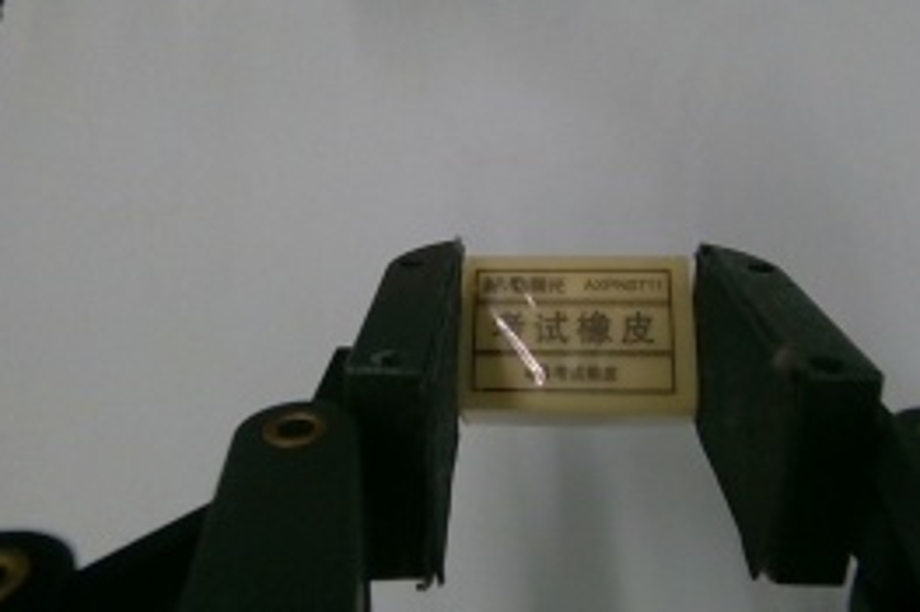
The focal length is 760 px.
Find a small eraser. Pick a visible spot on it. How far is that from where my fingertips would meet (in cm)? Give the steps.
Where the fingertips would meet: at (562, 292), depth ≈ 11.2 cm
Small eraser: at (578, 323), depth ≈ 8.7 cm
Forward = object depth - fingertip depth = 8.7 - 11.2 = -2.5 cm
Right of the fingertips ≈ 0.0 cm
Down from the fingertips ≈ 0.2 cm
Distance = √(forward² + right² + down²) = √((-2.5)² + 0.0² + 0.2²) = 2.5 cm
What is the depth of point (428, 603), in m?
0.147
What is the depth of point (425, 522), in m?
0.070
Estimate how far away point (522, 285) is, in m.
0.090
